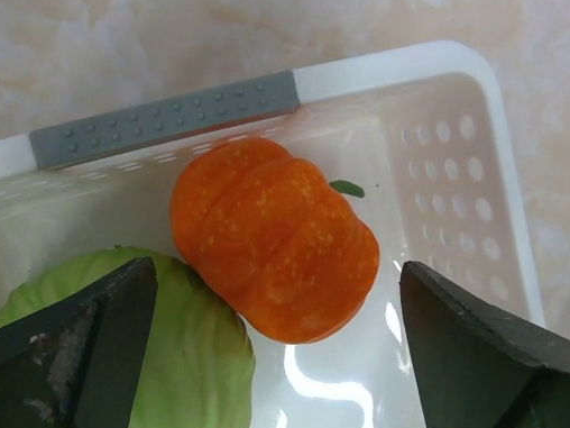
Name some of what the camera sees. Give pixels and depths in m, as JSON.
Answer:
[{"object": "pale green apple", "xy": [194, 380], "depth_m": 0.152}]

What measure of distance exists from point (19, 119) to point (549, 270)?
0.27m

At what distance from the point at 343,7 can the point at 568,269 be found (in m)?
0.18

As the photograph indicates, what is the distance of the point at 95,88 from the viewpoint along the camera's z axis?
21.6cm

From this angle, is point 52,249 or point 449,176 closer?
point 449,176

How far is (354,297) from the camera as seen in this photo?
6.61 inches

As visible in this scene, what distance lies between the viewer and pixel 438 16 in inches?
9.40

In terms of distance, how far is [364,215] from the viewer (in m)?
0.24

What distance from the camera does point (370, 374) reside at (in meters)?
0.25

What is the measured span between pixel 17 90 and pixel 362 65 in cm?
15.5

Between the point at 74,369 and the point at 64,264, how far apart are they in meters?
0.09

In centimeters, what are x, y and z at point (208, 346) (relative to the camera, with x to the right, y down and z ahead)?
(-2.5, 4.4, 15.9)

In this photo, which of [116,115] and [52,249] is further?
[52,249]

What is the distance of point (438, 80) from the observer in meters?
0.16

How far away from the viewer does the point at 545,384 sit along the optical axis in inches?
2.69

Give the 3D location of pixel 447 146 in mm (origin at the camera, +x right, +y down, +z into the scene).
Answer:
(62, -26, 186)

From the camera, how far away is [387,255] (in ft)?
0.80

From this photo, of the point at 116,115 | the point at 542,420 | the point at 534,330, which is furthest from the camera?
the point at 116,115
